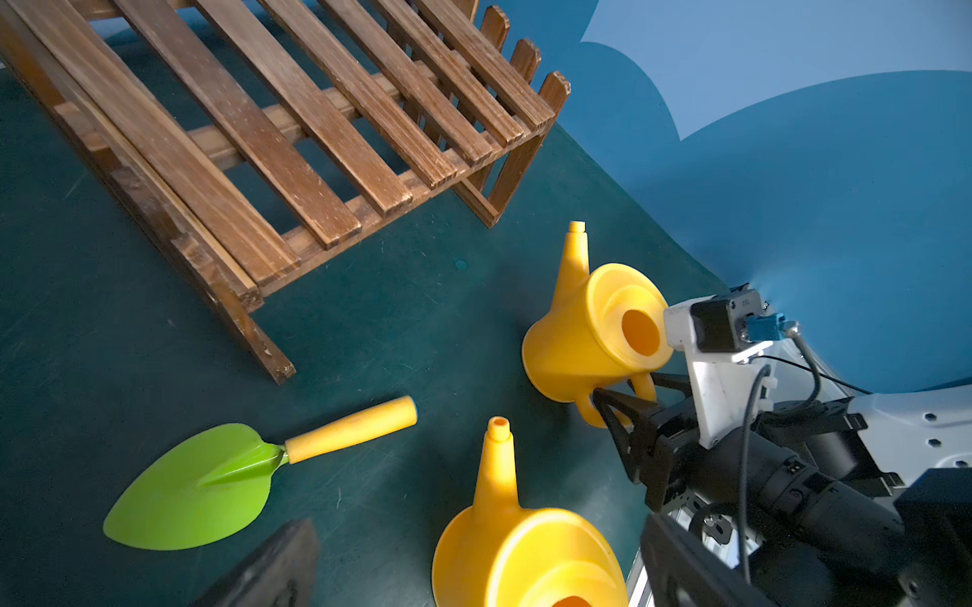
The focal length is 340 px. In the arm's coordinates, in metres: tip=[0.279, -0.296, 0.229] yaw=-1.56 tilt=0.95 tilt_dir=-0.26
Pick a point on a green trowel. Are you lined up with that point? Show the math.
Green trowel: pixel (210, 483)
Where the gripper would land if lowered vertically: (388, 495)
Error right in the image ≈ -0.118 m
Error up in the image ≈ 0.008 m
Image right, in the arm's axes = (cos(yaw), sin(yaw)) = (cos(-1.56), sin(-1.56)) = (0.011, -1.000)
Image up, in the arm's axes = (-sin(yaw), cos(yaw)) = (1.000, 0.011)
Move = error right × image right + error up × image up = -0.118 × (0.011, -1.000) + 0.008 × (1.000, 0.011) = (0.007, 0.118) m
Target = tip + move = (0.279, -0.296) + (0.007, 0.118) = (0.286, -0.178) m
Distance to move = √(0.007² + 0.118²) = 0.118 m
Lined up (within 0.02 m)? 0.118 ≥ 0.02, so no
